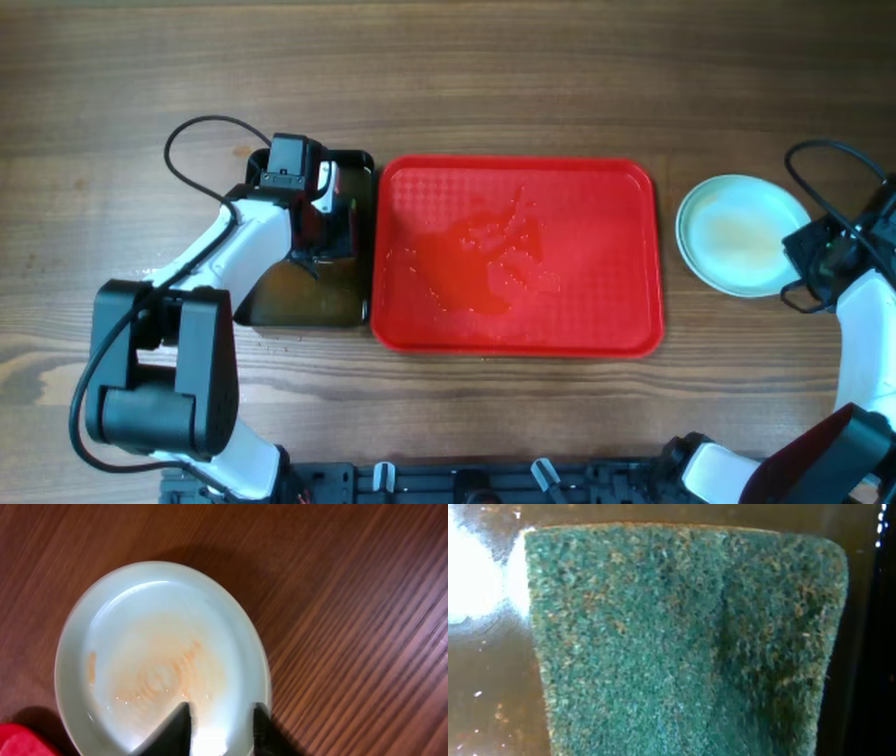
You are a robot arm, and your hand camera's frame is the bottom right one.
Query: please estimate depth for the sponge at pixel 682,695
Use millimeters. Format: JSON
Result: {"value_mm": 67}
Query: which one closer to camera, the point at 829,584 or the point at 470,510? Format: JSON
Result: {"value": "point at 829,584"}
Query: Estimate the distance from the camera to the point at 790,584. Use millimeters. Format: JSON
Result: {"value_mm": 64}
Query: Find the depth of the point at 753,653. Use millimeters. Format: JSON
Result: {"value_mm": 66}
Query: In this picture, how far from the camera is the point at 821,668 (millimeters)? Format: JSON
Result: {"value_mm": 66}
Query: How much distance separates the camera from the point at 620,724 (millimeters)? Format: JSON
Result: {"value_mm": 66}
